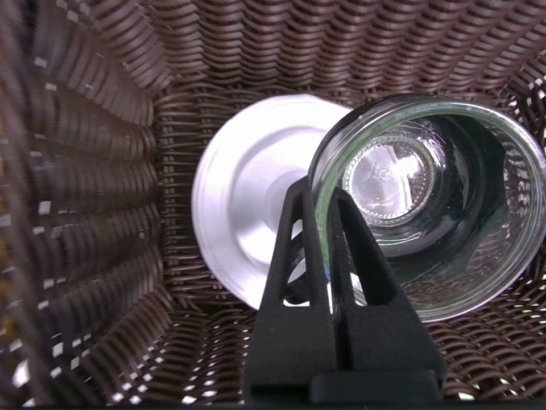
The direct distance between the white tape roll at (244,194) and the basket floor at (67,170) works out to 7.6 centimeters.
Measured from the camera, the basket floor at (67,170) is 13.0 centimeters away.
Between the spot at pixel (359,188) and the white tape roll at (244,194), the more distant from the lens is the white tape roll at (244,194).
The actual distance between the spot at pixel (172,301) and the spot at pixel (153,126) is close to 9.5 centimeters.
As the crow flies, the spot at pixel (359,188) to the spot at pixel (31,253) is 11.1 centimeters.
The actual distance between the spot at pixel (80,364) and the spot at pixel (1,213) is close to 5.8 centimeters.
Of the spot at pixel (381,218) and the spot at pixel (1,213), the camera is closer to the spot at pixel (1,213).
